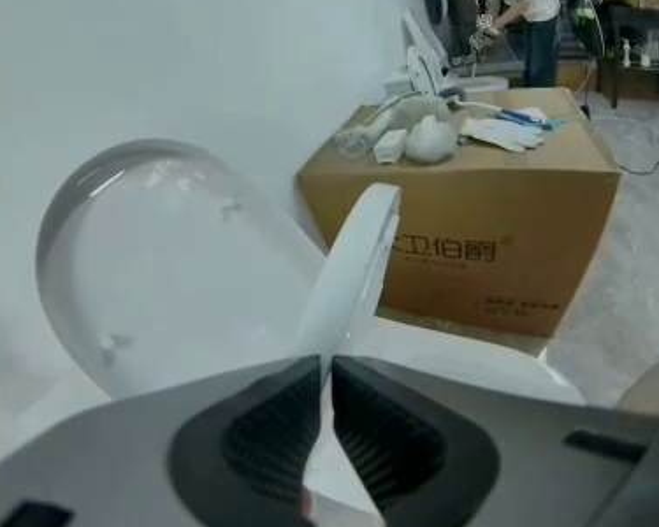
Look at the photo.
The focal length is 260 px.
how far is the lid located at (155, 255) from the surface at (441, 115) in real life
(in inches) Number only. 29
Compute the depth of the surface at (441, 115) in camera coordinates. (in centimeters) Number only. 63
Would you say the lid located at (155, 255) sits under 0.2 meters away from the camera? no
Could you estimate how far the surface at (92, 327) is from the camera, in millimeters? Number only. 240
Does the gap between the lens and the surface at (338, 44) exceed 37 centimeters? yes
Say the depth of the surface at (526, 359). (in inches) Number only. 17
